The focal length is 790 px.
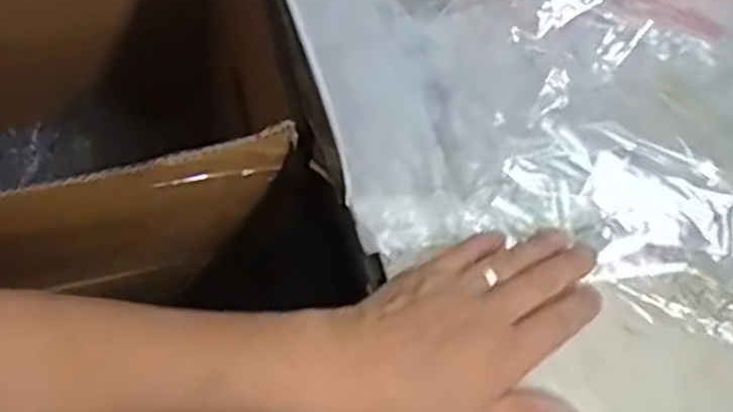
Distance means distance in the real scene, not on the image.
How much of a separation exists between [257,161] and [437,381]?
7.71 inches

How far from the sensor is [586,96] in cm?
52.0

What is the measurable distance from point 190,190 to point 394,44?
16.4 cm

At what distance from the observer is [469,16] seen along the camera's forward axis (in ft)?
1.76

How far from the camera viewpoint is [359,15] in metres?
0.51

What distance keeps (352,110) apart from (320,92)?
0.02 meters

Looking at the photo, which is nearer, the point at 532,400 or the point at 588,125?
the point at 532,400

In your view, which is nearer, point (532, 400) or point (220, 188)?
point (532, 400)

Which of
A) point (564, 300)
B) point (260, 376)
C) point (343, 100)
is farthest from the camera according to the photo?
point (343, 100)

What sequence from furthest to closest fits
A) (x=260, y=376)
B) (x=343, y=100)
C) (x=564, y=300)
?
(x=343, y=100) > (x=564, y=300) > (x=260, y=376)

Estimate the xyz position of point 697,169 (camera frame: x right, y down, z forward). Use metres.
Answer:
(0.183, -0.024, 0.504)

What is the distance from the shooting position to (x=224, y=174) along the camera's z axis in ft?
1.71

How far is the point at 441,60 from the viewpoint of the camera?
519mm

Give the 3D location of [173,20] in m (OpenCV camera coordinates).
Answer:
(-0.206, -0.198, 0.811)

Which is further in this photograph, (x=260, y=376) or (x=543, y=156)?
(x=543, y=156)

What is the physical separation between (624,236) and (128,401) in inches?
11.22

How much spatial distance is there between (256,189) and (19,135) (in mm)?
519

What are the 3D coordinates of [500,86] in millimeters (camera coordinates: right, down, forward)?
(80, -76, 516)

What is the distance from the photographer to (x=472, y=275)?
43.7cm

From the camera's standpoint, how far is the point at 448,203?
18.86 inches

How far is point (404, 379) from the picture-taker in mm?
390

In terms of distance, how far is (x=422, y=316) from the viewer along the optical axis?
0.40 metres

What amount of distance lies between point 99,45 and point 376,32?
0.46 meters
